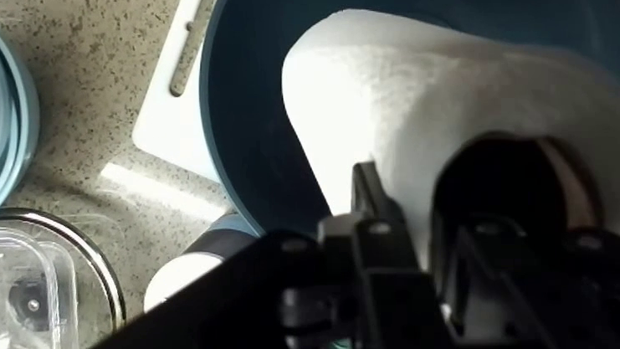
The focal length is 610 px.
[request] How far is the surface at (59, 11) from me, looking through this camera?
Options: 0.566 m | 0.355 m | 0.902 m | 1.437 m
[reply] 0.566 m
[request] How far is the surface at (158, 264) from me, looking through this camera?
Options: 0.129 m | 0.276 m | 0.061 m | 0.588 m
[reply] 0.588 m
[request] How far is the surface at (40, 69) from me, looking through this camera?
Options: 0.311 m | 0.575 m | 0.169 m | 0.091 m
[reply] 0.575 m
